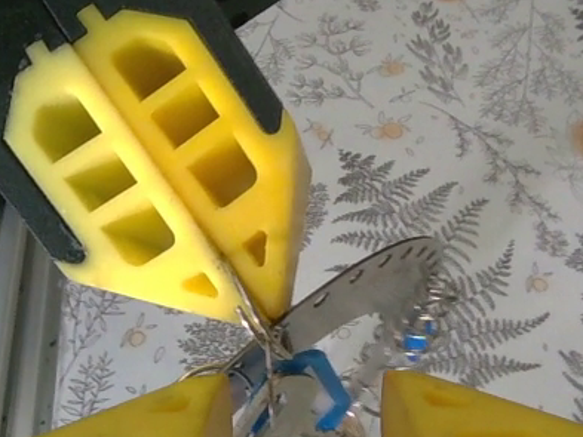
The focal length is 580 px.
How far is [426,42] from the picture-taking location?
40.6cm

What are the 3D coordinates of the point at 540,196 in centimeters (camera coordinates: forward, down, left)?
(32.8, -1.3, -14.2)

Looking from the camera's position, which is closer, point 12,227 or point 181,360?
point 181,360

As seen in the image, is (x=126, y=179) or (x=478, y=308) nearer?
(x=126, y=179)

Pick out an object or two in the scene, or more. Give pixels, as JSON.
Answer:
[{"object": "keys", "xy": [310, 385]}, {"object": "keyring", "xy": [373, 274]}]

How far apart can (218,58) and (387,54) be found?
0.32 meters

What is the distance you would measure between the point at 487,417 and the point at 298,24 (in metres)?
0.39

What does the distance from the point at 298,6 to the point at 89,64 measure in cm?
35.8

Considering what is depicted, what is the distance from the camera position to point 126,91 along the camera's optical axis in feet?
0.34

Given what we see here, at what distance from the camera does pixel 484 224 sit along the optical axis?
0.32 metres

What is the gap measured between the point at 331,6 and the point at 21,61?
1.182ft

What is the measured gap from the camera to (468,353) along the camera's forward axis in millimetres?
277

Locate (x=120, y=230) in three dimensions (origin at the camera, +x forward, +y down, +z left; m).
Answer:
(0.109, 0.002, 0.032)

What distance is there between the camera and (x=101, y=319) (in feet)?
0.95

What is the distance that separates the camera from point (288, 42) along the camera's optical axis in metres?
0.41

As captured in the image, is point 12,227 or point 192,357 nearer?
point 192,357

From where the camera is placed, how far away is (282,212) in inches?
4.25

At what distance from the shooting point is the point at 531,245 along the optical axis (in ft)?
1.02
